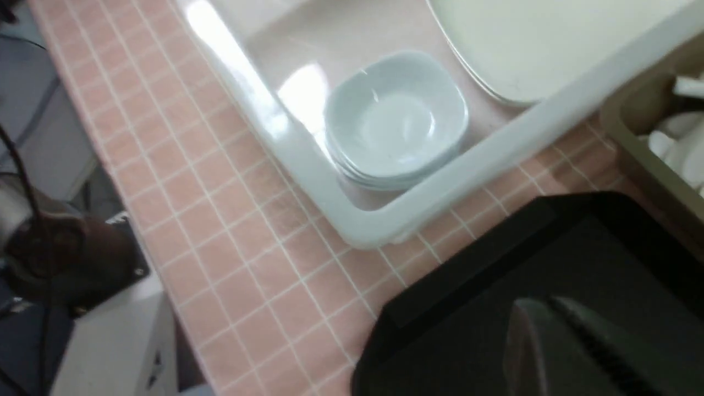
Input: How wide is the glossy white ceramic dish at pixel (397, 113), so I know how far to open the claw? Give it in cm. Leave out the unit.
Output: 13.0
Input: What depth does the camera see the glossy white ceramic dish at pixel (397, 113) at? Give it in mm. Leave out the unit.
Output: 477
